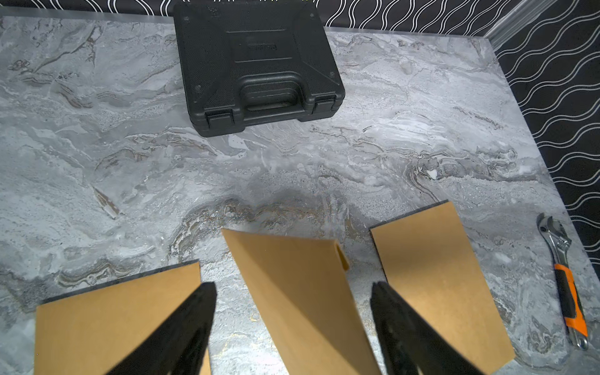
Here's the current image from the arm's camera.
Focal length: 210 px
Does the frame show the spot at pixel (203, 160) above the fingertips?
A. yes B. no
A
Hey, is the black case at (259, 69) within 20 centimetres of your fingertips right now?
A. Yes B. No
B
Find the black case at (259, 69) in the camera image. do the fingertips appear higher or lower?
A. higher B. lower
B
